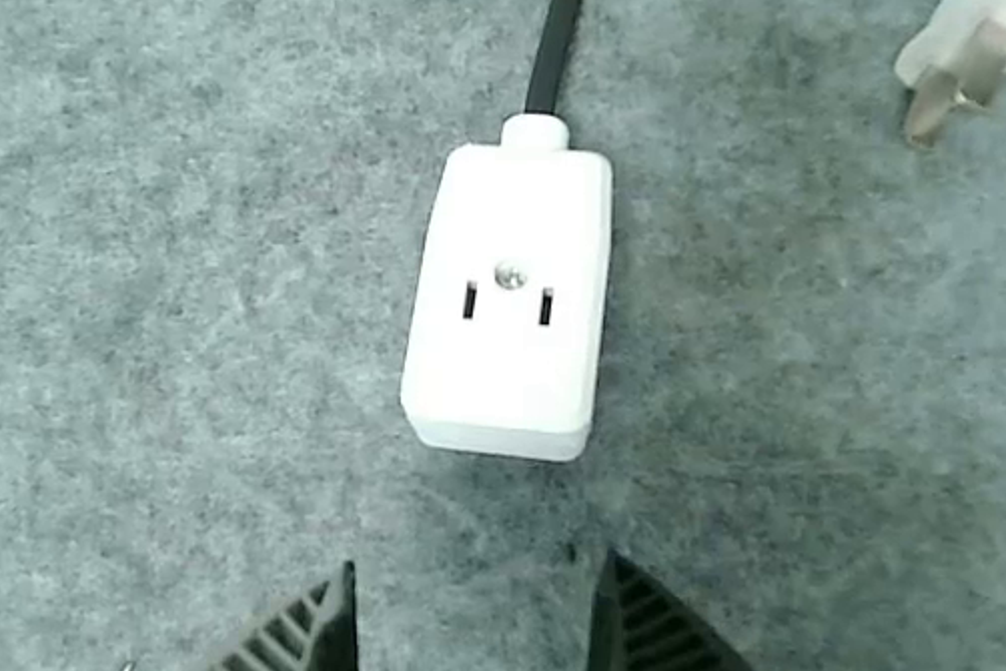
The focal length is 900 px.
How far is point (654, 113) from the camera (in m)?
0.163
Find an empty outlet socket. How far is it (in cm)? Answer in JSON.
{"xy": [506, 303], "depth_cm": 13.9}
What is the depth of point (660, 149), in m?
0.162
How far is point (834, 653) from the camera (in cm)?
14.7
